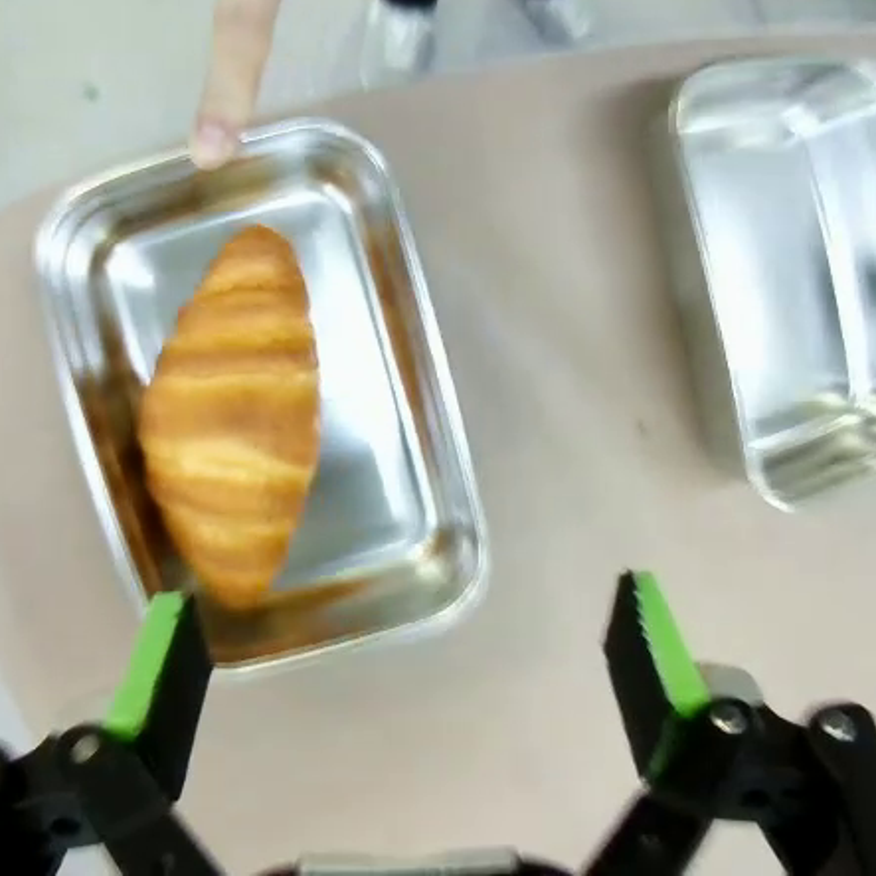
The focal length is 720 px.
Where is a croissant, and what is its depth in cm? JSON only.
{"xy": [230, 408], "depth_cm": 24.6}
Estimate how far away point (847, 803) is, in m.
0.07
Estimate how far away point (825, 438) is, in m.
0.30
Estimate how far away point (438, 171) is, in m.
0.28
